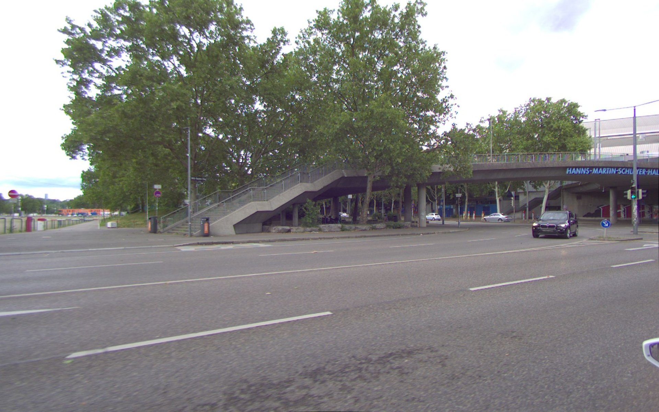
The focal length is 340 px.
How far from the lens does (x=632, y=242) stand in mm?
14830

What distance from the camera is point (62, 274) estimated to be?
24.1ft

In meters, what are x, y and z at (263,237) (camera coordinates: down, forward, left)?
(1.46, 18.02, 3.66)

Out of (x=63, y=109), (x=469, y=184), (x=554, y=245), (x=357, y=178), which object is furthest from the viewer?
(x=469, y=184)

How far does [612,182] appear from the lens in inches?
1937

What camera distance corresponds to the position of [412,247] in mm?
13345

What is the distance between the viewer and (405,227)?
2669cm

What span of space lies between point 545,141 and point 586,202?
49.0ft

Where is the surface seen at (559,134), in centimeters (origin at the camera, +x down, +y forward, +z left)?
(-1139, 5395, -3637)

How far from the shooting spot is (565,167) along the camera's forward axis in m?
34.9

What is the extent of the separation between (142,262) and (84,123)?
570 inches

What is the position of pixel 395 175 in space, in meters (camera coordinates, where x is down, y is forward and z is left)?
(-2.23, 23.68, -4.48)

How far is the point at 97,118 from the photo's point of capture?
63.0ft

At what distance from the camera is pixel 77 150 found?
25737 mm

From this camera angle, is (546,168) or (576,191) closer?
(546,168)

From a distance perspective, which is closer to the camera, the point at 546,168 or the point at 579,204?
the point at 546,168

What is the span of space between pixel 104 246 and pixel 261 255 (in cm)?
795

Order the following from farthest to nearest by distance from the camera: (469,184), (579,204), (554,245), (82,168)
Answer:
(82,168), (469,184), (579,204), (554,245)

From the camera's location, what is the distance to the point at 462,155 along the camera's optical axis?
26.3 metres

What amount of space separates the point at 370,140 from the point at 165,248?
14.1 meters

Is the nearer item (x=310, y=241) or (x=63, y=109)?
(x=310, y=241)

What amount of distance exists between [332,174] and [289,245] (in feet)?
46.1

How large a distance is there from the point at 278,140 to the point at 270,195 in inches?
783
